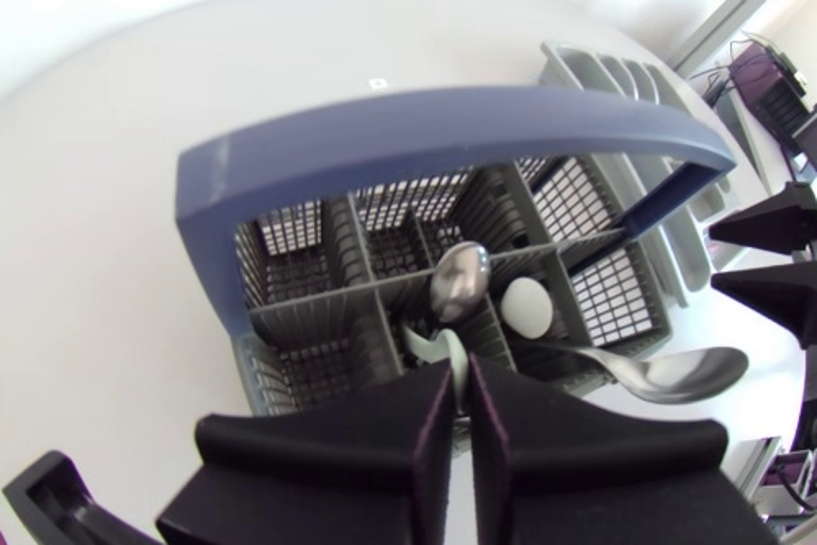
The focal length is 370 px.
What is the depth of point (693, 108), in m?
0.65
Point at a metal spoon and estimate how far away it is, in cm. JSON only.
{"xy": [462, 280], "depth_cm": 16.2}
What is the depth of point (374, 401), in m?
0.06
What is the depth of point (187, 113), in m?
0.27
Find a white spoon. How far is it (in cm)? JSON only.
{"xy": [528, 306], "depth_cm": 16.7}
